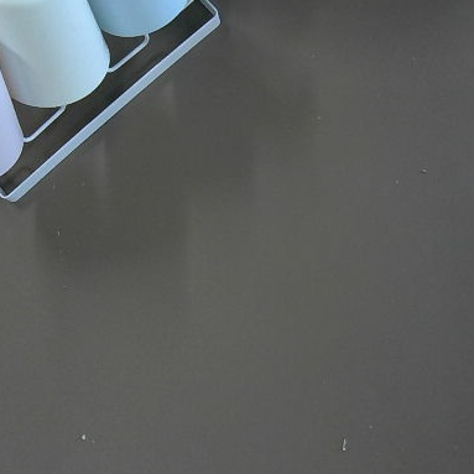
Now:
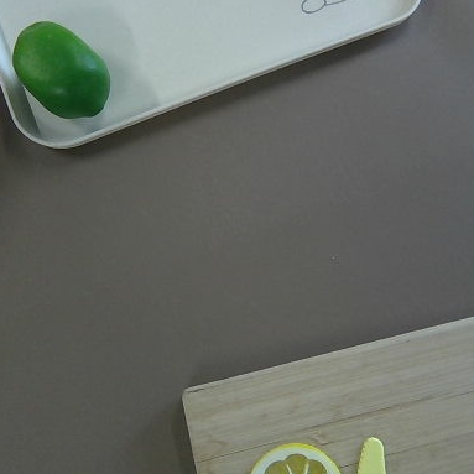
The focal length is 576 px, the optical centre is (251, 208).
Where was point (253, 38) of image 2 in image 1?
out of view
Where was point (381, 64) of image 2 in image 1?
out of view
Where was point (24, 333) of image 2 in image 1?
[470, 101]
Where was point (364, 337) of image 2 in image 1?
out of view
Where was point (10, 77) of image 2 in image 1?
out of view
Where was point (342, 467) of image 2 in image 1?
out of view
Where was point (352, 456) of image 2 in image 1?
out of view
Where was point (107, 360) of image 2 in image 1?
out of view
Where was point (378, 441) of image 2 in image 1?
out of view
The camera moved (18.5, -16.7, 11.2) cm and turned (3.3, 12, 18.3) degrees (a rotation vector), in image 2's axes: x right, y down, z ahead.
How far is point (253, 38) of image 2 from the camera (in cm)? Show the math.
Match in image 1: out of view, so can't triangulate
Depth by eye ≈ 41.4 cm
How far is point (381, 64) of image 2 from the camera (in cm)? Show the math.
Match in image 1: out of view, so can't triangulate
Depth by eye ≈ 41.7 cm
